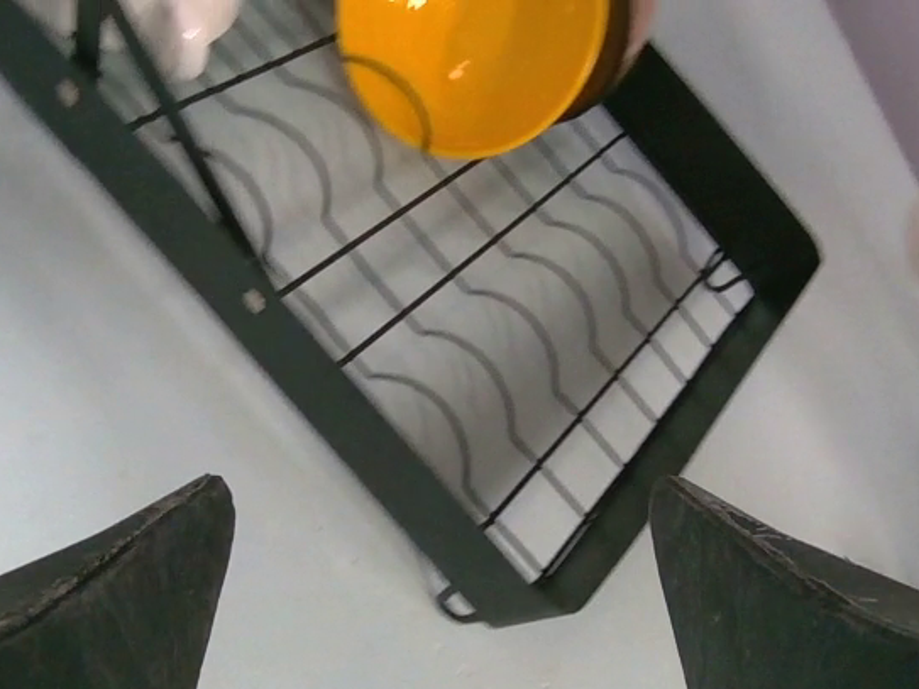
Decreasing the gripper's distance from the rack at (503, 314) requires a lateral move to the right.
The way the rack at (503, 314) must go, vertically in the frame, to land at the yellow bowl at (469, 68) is up.
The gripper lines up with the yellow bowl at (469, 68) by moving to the right.
